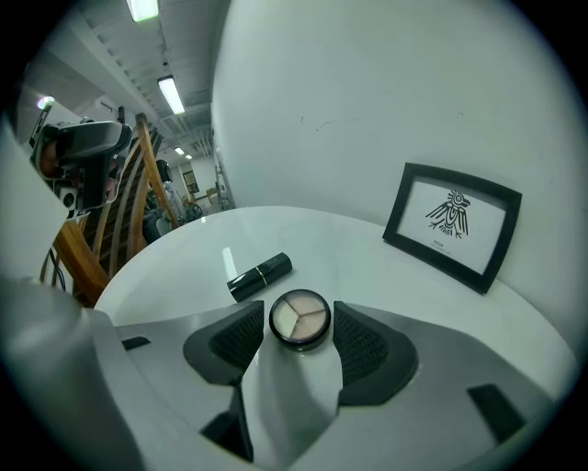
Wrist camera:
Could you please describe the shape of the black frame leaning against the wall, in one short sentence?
The black frame is rectangular.
Find the depth of the surface at (185,210). (Unit: cm)
278.3 cm.
nearer the camera? the surface at (181,132) or the black lipstick at pixel (259,277)
The black lipstick at pixel (259,277).
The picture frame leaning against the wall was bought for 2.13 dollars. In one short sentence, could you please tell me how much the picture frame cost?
The picture frame cost 2.13 dollars.
Is the round eyeshadow compact at pixel (300,319) less than 8 cm from the camera?
Nope.
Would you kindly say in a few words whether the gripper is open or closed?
Partly open
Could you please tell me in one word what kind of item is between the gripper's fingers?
Makeup
Which is nearest the camera out of the surface at (235,178) and the surface at (299,115)?
The surface at (299,115).
